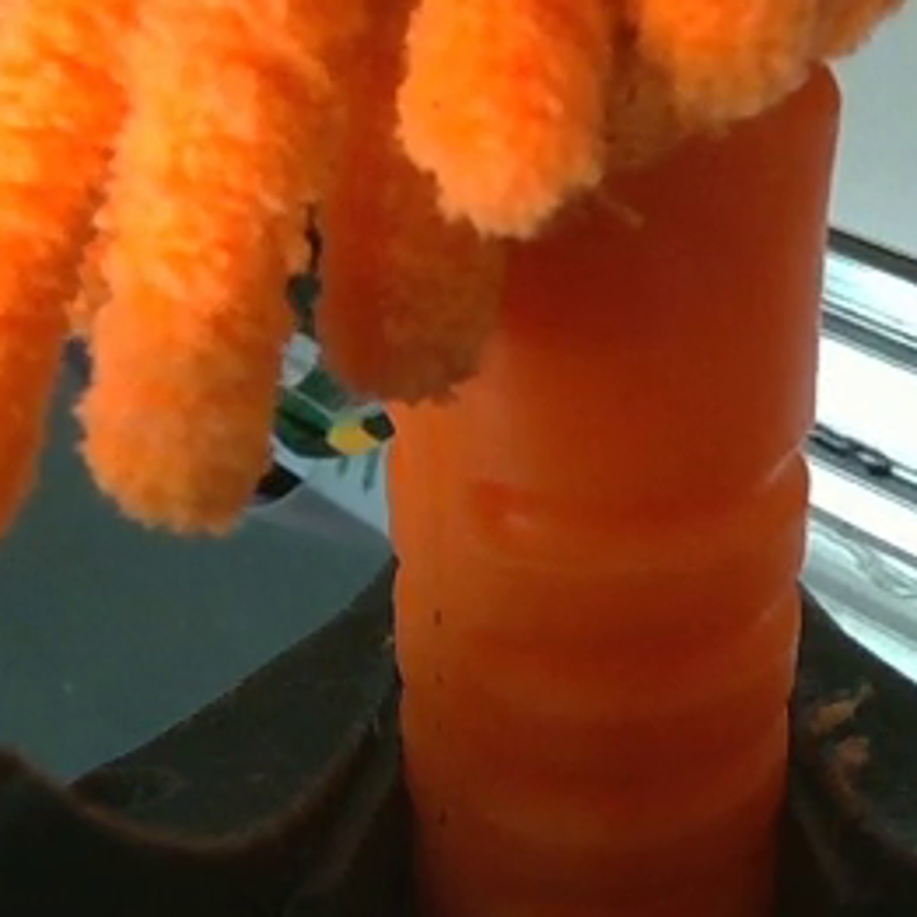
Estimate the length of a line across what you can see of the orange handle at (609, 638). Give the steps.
True span ≈ 2.4 cm
Endpoints: (401, 623), (792, 653)
Span in the image = √((792 - 401)² + (653 - 623)²) = 392 px
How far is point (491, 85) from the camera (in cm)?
5.3
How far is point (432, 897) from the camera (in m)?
0.09
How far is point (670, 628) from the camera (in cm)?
7.8
